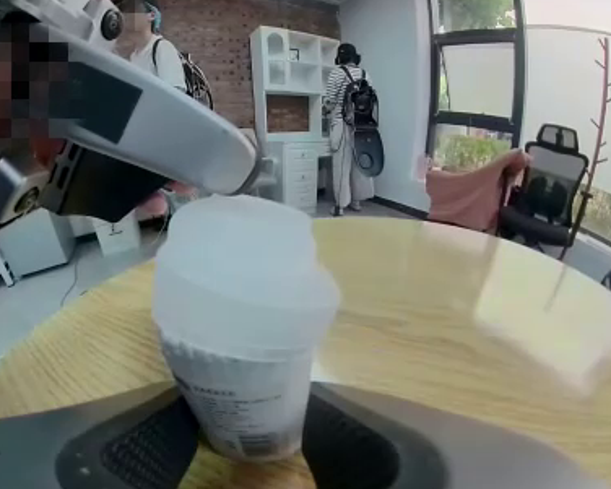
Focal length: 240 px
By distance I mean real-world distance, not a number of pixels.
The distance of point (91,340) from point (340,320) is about 182 mm.
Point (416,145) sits 2613 mm from the camera.
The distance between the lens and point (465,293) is 201 mm.
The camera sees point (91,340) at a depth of 124 mm.
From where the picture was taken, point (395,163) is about 2855 mm away.
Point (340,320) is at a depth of 172 mm.
